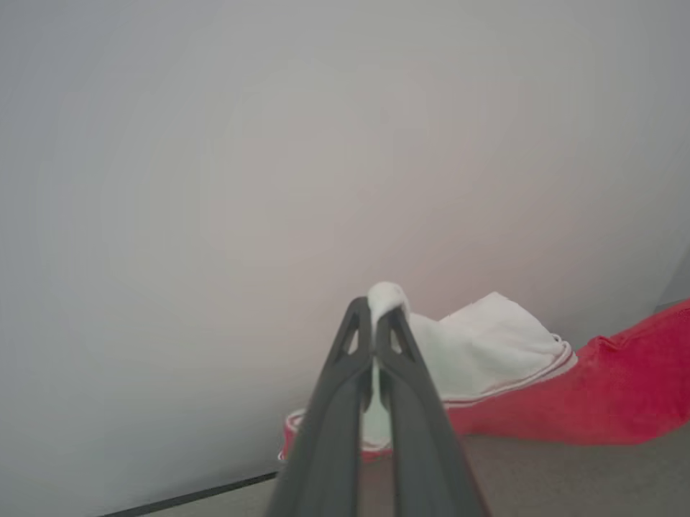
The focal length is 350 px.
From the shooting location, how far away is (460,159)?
0.33m

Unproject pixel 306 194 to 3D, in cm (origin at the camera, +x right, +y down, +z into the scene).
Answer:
(-3.5, -5.8, 32.3)

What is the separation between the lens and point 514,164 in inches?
13.66

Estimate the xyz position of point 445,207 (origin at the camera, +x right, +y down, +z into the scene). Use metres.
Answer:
(0.104, -0.054, 0.354)

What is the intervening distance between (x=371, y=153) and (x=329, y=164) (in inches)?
1.56

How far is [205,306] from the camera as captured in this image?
372 mm

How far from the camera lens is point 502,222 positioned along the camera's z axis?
0.38m

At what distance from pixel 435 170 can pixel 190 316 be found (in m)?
0.29

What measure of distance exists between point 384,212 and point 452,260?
0.357 ft

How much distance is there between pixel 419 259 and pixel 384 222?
0.07m

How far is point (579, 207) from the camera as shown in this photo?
1.293 ft

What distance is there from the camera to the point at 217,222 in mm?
323

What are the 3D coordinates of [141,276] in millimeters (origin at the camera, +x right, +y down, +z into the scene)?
(-186, 16, 339)

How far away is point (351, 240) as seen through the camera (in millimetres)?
355

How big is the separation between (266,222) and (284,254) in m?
0.04

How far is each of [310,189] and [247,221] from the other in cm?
6.4

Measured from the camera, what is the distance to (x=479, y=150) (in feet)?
1.09

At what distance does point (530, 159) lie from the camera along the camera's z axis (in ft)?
1.14
